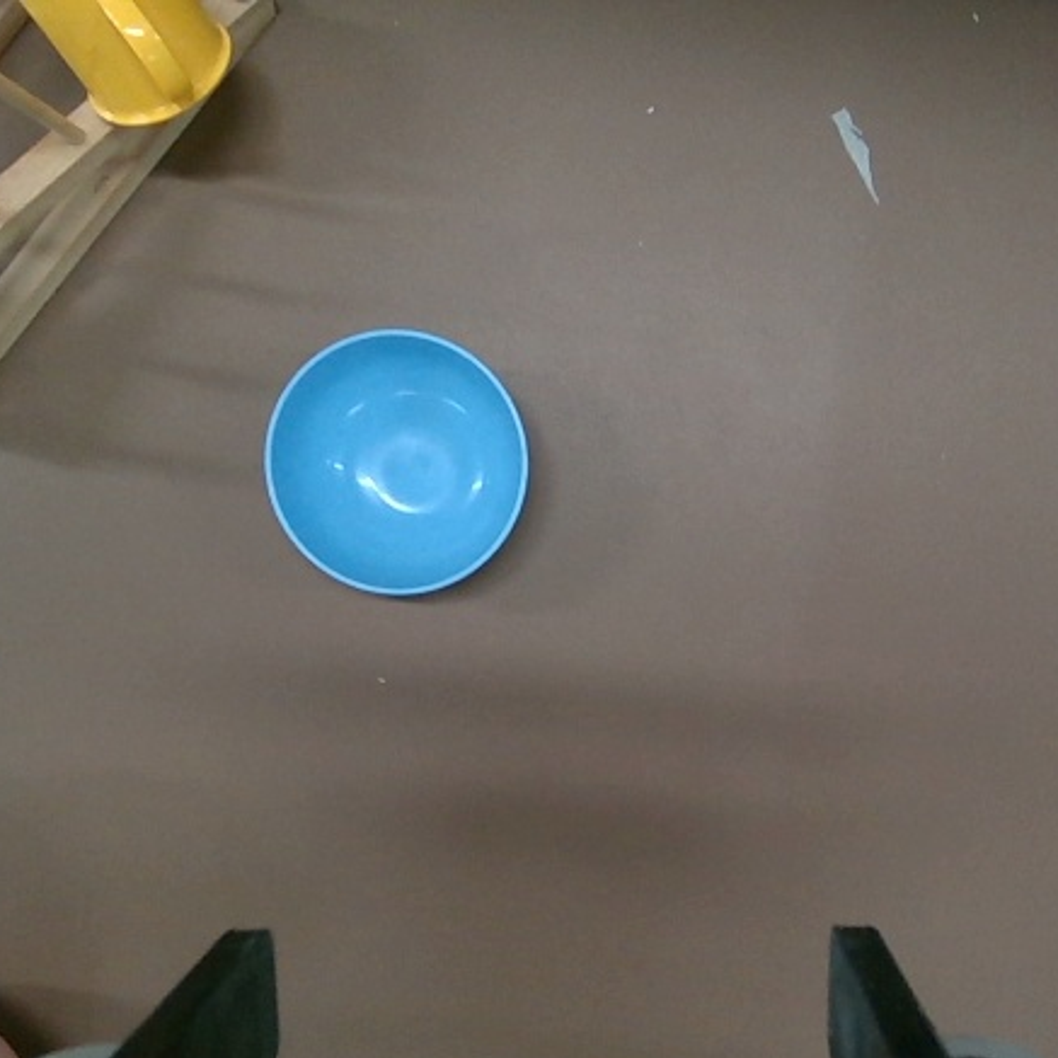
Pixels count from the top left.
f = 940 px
[request] Before I pick it up, is the blue bowl near 395,453 wider than 19 cm? Return a boolean.
[reply] false
[request] How far is the yellow cup near 148,59 located from the blue bowl near 395,453?
[reply] 20.8 cm
